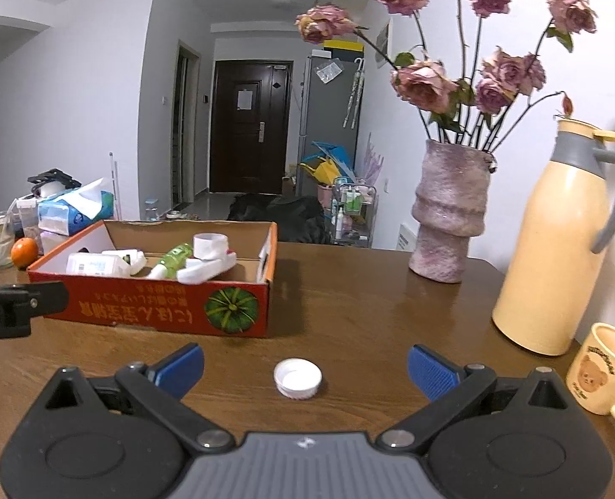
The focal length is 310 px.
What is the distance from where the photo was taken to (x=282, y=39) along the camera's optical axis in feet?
12.888

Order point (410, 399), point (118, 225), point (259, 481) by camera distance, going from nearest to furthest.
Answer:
1. point (259, 481)
2. point (410, 399)
3. point (118, 225)

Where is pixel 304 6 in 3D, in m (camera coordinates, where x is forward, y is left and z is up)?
(3.072, 0.040, 3.073)

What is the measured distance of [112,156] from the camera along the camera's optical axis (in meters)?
2.342

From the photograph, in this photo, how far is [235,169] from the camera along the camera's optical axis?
467.2 cm

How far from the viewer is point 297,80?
4.209m

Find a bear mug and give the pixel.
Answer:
[606,375]

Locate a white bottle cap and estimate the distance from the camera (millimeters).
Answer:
(298, 377), 267 millimeters

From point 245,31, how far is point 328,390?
5002 millimetres

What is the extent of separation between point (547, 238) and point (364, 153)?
239.3 centimetres

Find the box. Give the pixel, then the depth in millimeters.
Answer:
[154,306], 313 millimeters

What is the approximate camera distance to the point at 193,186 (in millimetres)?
3985

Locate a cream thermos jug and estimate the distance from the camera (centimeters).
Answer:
(553, 238), 29.9 centimeters

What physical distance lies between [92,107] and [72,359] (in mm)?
2992

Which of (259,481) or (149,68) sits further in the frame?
(149,68)

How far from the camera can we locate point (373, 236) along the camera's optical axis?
2.100 meters

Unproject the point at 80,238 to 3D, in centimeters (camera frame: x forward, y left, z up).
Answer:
(41.6, 36.9, 2.6)

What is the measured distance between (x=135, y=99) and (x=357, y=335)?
2848mm

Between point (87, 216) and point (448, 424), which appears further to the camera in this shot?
point (87, 216)

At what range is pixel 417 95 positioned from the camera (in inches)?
13.33

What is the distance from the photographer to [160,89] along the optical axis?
8.712 feet
